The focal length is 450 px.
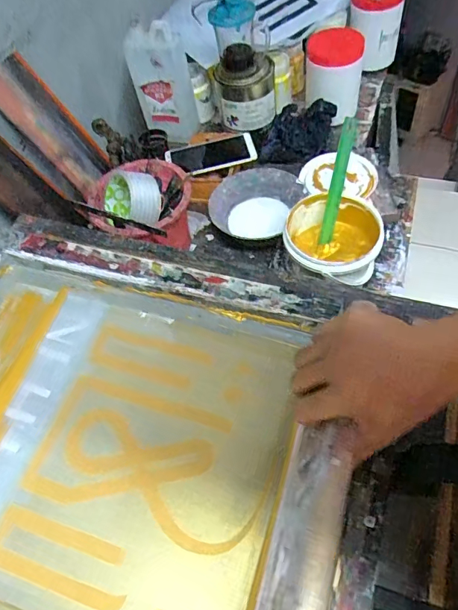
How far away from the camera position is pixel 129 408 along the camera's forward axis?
1.451 ft

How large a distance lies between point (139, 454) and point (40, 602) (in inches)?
5.26

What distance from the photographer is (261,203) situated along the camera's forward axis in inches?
29.43

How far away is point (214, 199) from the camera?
0.742m

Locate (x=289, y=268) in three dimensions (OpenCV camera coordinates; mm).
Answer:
(94, -58, 698)

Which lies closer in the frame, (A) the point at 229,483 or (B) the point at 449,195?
(A) the point at 229,483

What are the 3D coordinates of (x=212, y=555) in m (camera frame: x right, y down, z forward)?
(-0.014, 0.209, 0.370)

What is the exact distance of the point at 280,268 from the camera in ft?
2.325

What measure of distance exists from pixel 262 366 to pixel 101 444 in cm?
17.5

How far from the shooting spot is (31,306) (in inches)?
20.64

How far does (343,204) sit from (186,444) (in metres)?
0.394

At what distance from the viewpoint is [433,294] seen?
1675 mm

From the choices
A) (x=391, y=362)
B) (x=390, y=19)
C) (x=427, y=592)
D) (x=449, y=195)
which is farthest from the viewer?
(x=449, y=195)

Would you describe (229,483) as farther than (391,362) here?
Yes

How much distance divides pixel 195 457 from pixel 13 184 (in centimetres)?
49.0

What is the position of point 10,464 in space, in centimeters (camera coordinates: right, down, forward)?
(-20.6, 15.0, 42.0)

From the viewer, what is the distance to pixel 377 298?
0.491 m

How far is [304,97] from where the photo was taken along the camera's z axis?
0.935 meters

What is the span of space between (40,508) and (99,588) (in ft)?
0.284

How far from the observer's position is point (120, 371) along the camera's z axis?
0.465 m

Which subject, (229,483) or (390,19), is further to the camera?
(390,19)

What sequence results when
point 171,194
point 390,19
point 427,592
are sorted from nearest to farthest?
1. point 427,592
2. point 171,194
3. point 390,19

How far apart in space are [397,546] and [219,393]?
19.9 centimetres
